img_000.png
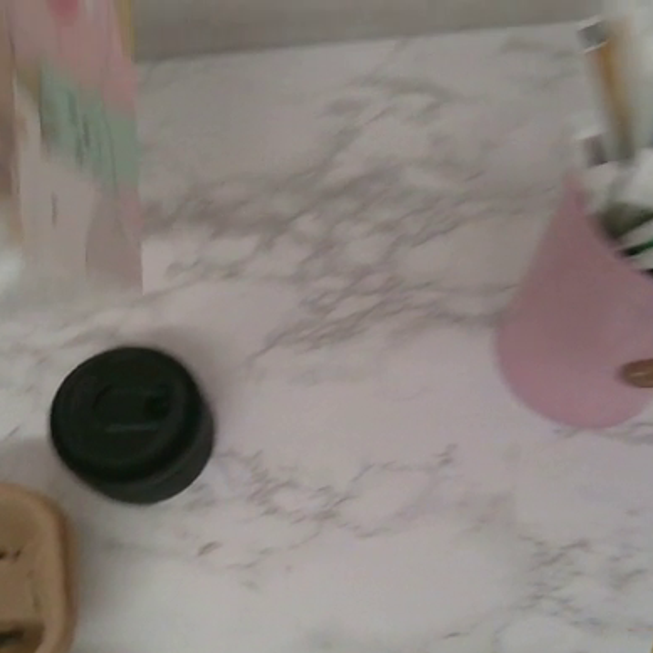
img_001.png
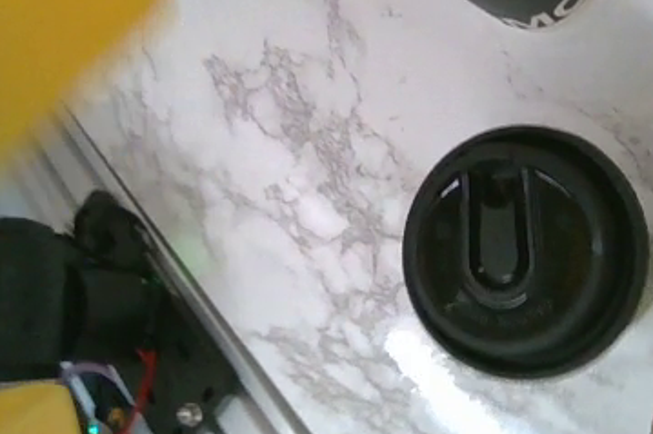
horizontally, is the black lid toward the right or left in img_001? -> right
